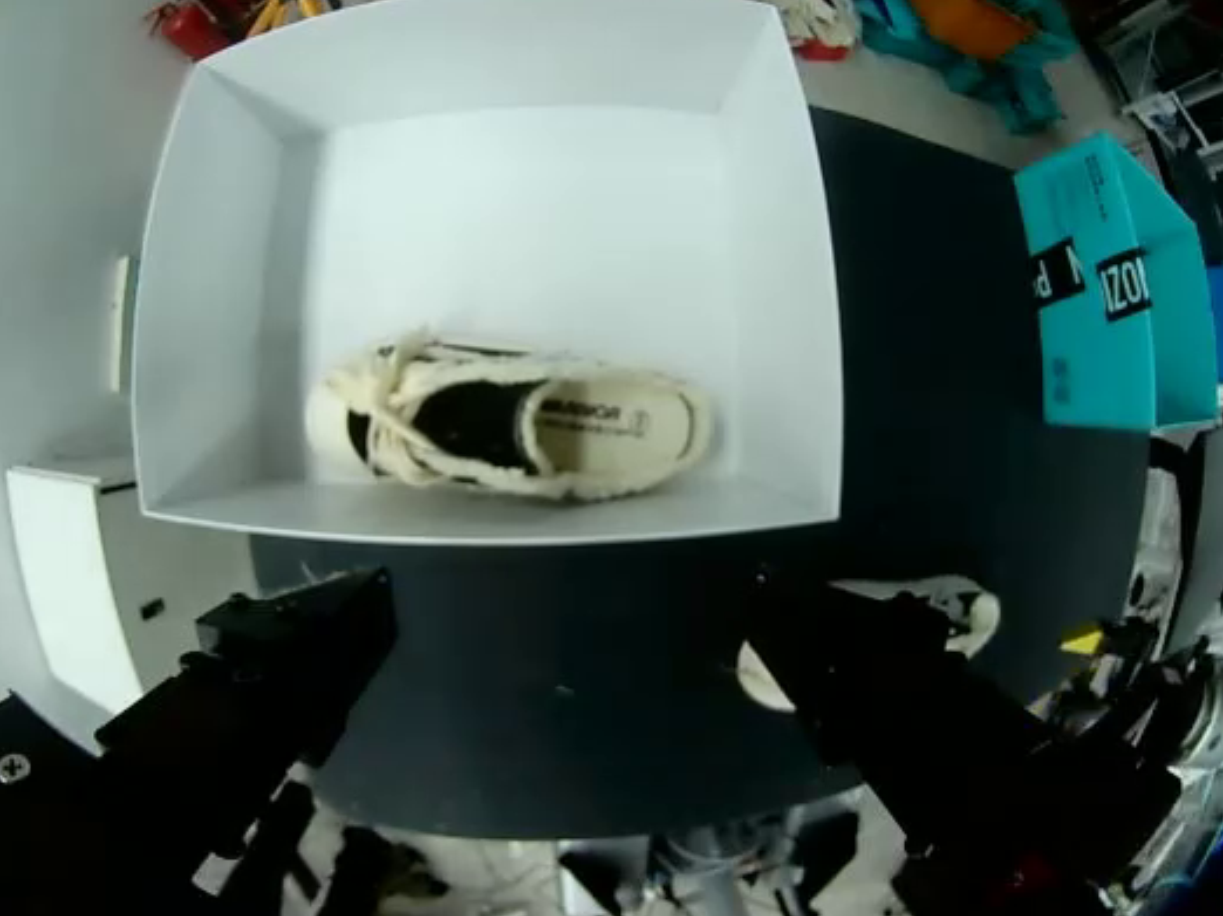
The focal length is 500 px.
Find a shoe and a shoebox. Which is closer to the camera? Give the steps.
Shoe: pixel (422, 413), depth ~ 28.2 cm
Shoebox: pixel (385, 169), depth ~ 34.0 cm
Compare the depths: 28.2 < 34.0
Closer: shoe
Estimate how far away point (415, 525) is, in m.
0.226
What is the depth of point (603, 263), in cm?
34.2
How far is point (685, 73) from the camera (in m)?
0.288
